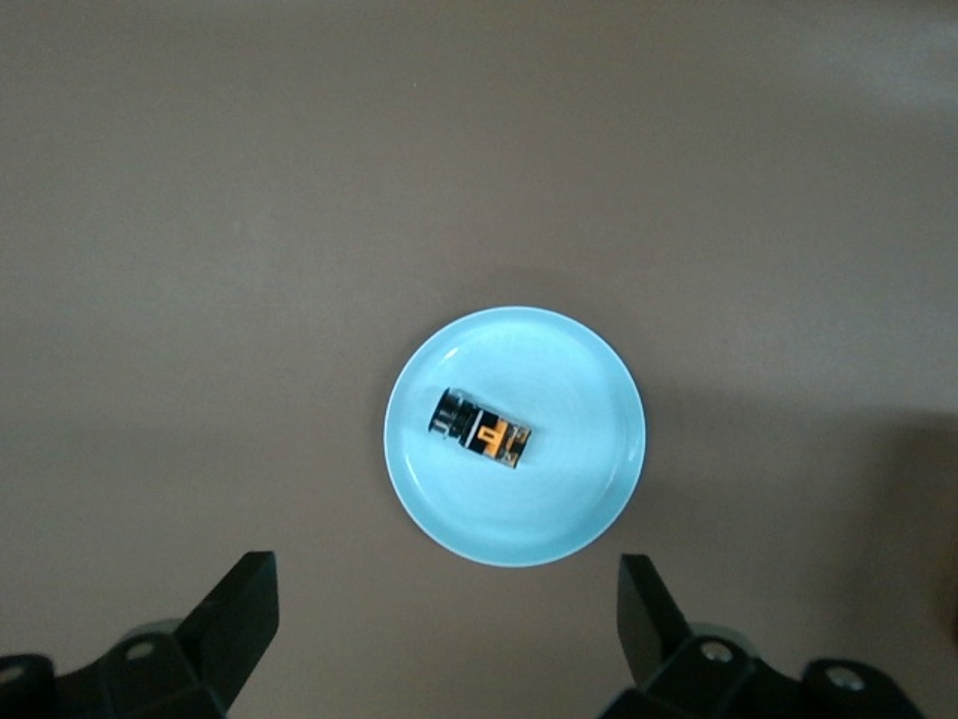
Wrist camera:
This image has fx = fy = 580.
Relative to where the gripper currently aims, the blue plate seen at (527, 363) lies 4 centimetres right and 4 centimetres up.
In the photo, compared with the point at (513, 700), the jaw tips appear higher.
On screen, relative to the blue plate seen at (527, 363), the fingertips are lower.
